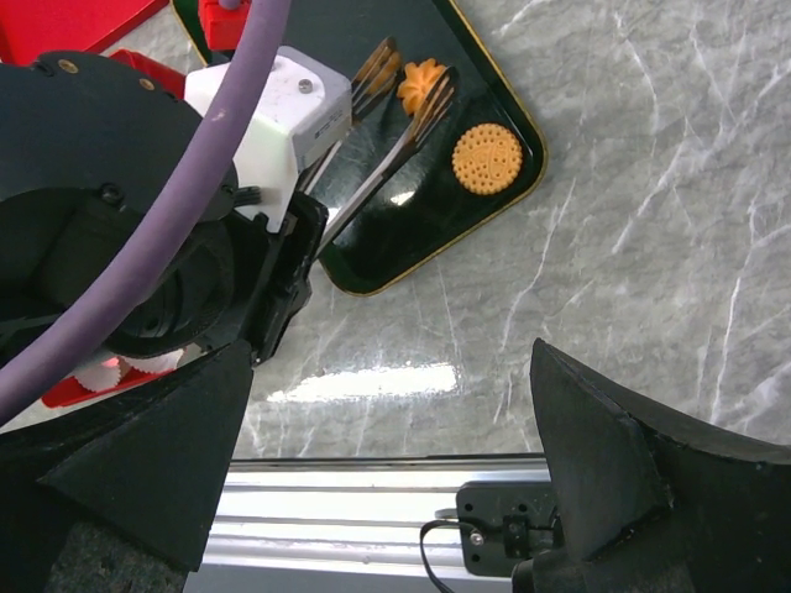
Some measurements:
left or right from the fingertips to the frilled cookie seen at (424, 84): right
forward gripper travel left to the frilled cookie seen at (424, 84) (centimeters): 24.8
